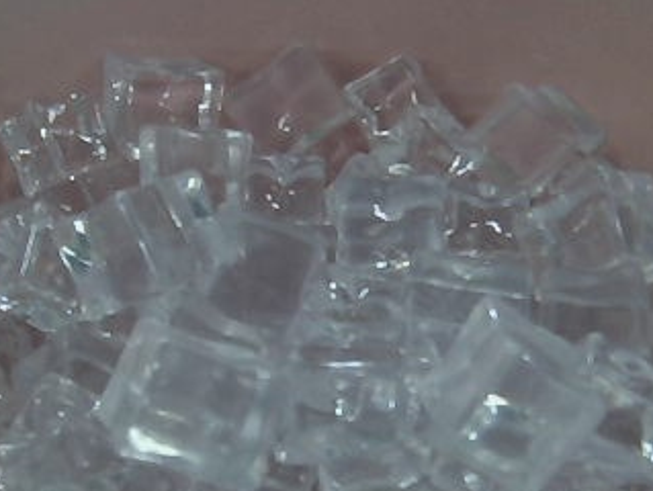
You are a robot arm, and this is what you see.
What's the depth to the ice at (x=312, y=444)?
16.6 cm

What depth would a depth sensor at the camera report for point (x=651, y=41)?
22.2 cm

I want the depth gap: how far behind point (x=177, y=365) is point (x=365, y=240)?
3.7 cm

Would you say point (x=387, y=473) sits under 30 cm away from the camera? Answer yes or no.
Yes

